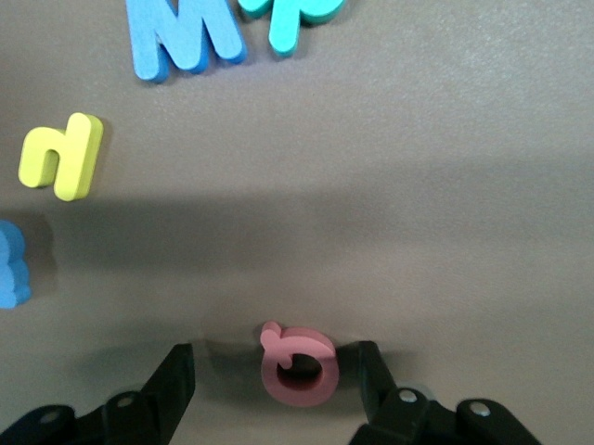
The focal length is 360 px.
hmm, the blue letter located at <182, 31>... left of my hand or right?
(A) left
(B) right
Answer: (A)
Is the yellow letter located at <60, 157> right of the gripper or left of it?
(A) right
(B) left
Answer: (B)
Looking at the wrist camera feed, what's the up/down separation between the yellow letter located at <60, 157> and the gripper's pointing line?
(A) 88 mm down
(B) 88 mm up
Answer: (B)
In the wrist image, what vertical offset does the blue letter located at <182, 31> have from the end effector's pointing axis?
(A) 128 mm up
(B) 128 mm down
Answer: (A)
